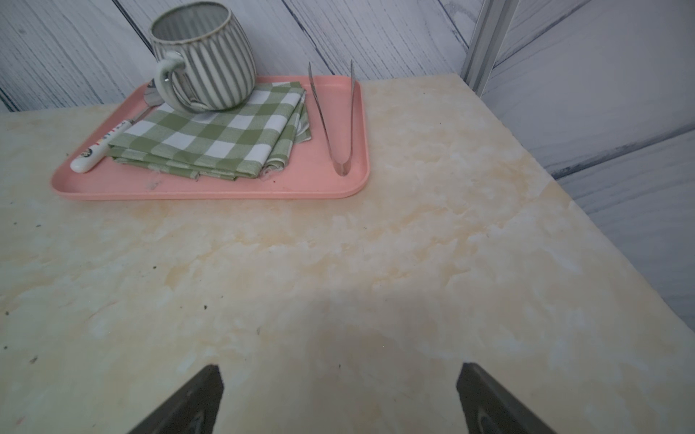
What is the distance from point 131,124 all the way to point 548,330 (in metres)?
0.470

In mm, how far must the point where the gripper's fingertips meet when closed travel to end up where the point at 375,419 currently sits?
68

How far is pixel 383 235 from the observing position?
0.209 meters

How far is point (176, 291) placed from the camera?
0.593ft

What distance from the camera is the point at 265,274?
0.188 meters

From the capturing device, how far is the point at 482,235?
0.210 m

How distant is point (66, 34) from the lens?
1.093ft

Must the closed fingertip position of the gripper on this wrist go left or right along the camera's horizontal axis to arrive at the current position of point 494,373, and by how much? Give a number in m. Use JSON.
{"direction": "right", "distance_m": 0.094}

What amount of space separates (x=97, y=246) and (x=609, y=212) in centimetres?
47.8

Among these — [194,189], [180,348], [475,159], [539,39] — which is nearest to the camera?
[180,348]

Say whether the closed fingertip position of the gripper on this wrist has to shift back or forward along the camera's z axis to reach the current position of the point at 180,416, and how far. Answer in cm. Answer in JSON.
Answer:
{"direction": "back", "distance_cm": 2.6}

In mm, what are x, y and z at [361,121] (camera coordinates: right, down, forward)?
(21, -118, 285)

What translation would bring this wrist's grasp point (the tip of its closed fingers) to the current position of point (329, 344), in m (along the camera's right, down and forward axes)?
(-0.010, 0.020, 0.065)

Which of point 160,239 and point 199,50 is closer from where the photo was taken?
point 160,239

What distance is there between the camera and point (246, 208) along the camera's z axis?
0.225m

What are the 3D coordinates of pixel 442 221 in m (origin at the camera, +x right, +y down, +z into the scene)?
(0.090, -0.007, 0.218)

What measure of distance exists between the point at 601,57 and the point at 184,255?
454 millimetres

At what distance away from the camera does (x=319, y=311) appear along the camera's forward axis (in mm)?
172

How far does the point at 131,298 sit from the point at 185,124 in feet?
0.645

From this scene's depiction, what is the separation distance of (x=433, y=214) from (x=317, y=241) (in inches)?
4.23

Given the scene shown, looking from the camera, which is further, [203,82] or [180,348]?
[203,82]

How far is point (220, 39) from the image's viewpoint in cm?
25.9

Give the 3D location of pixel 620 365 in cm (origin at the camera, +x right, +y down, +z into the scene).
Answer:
(17.7, 8.0, 15.4)

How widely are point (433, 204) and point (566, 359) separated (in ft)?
0.447

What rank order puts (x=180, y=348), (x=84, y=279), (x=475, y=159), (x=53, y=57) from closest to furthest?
(x=180, y=348)
(x=84, y=279)
(x=475, y=159)
(x=53, y=57)

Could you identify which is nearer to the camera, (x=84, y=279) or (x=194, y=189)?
(x=84, y=279)

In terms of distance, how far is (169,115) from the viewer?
0.295 metres
